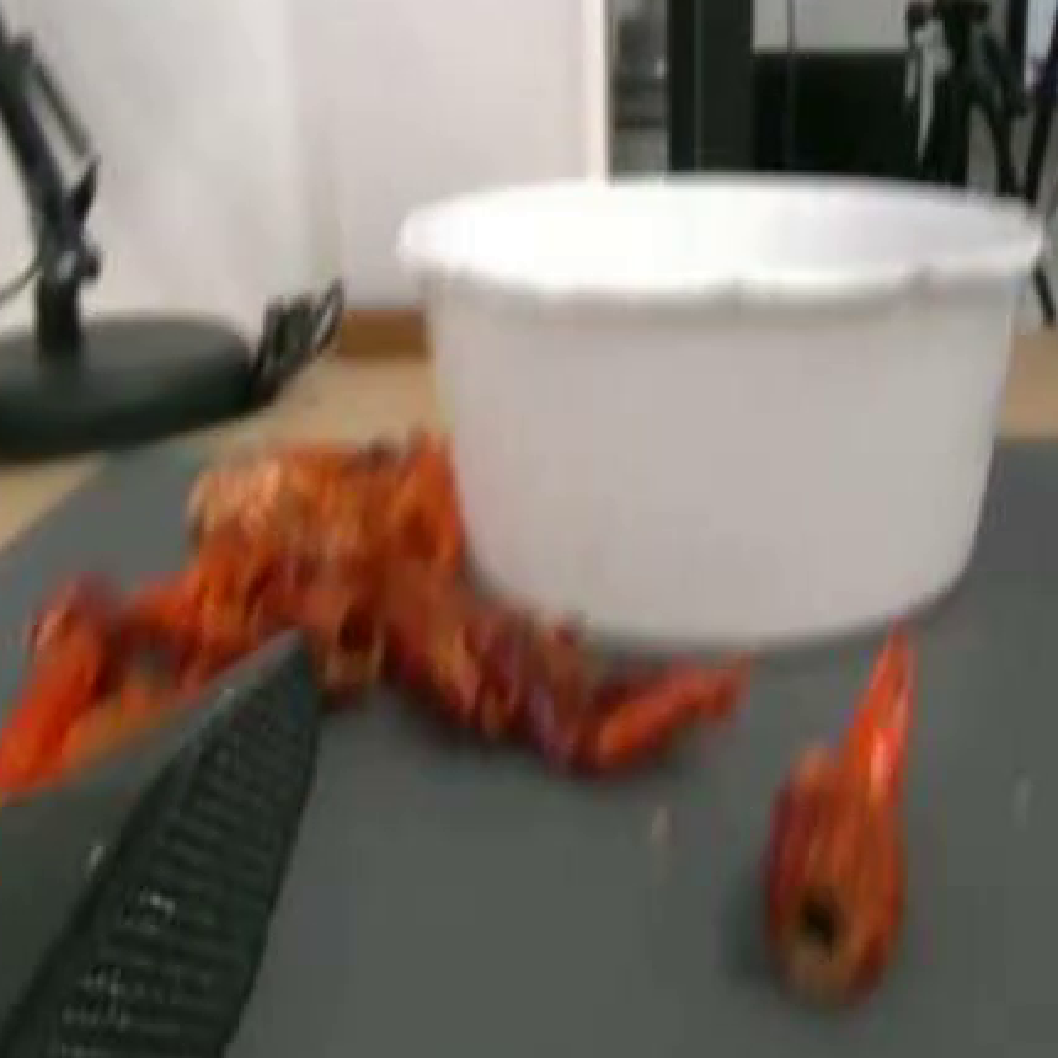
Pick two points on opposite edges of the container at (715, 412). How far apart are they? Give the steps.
Physical size: about 17.5 cm
Edges: (446, 412), (995, 412)
Size in the image = 995 - 446 = 549 px
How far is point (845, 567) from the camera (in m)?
0.367
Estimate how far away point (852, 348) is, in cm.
33.8
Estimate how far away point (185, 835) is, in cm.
9.0
